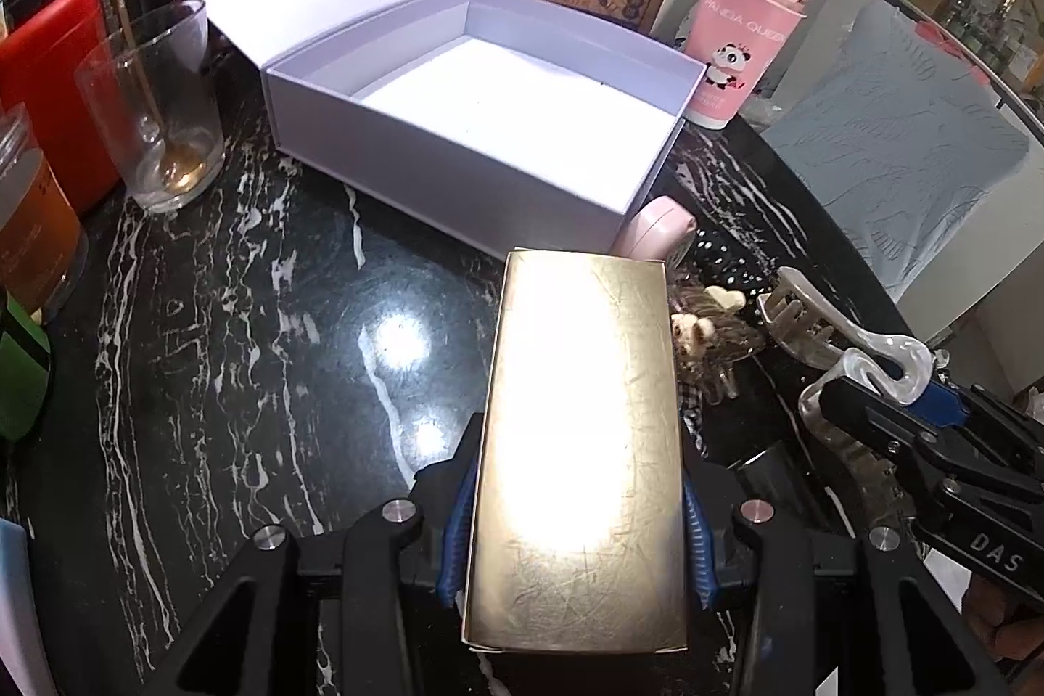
Q1. Planning a pinch grasp on the gold rectangular box at (x=576, y=541): how wide is it, in centimetres? Just the number.
A1. 4.3

Q2. At what distance from the camera does the lilac gift box at (x=508, y=119) appear, in centimetres? Just the number.
A2. 28.3

Q3. Camera distance of the gold rectangular box at (x=576, y=541), in centimetres? Just the number.
A3. 8.0

